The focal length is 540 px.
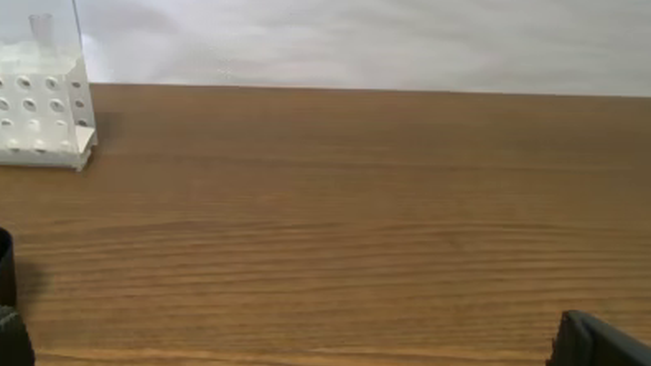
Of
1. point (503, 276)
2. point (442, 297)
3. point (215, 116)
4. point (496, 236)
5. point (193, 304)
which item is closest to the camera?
point (193, 304)

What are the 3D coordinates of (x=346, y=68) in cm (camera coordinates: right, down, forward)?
(2.4, -13.3, 62.8)

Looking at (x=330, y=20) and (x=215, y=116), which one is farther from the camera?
(x=330, y=20)

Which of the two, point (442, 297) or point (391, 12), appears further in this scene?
point (391, 12)

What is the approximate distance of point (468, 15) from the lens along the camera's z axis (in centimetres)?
60.8

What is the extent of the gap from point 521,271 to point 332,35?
0.34m

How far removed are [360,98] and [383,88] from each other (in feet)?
0.14

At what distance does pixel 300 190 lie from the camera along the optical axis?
450 millimetres

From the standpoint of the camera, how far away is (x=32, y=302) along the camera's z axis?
0.32 metres

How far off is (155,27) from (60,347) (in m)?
0.39

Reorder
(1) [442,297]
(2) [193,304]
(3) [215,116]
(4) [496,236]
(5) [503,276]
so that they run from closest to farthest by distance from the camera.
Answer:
(2) [193,304]
(1) [442,297]
(5) [503,276]
(4) [496,236]
(3) [215,116]

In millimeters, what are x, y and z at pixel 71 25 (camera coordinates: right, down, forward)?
(-277, -172, 566)

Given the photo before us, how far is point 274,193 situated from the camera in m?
0.45

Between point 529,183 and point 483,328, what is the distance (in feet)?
0.64

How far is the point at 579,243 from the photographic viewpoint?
420 mm

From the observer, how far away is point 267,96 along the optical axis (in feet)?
1.99

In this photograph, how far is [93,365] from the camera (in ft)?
0.94

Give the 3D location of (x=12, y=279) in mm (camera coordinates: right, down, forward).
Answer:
(-181, 56, 299)

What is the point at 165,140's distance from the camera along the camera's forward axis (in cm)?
50.2

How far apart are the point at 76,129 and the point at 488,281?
349 millimetres

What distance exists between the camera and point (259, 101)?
1.939 feet

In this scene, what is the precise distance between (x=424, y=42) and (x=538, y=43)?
0.13 meters

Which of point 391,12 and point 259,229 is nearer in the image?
point 259,229
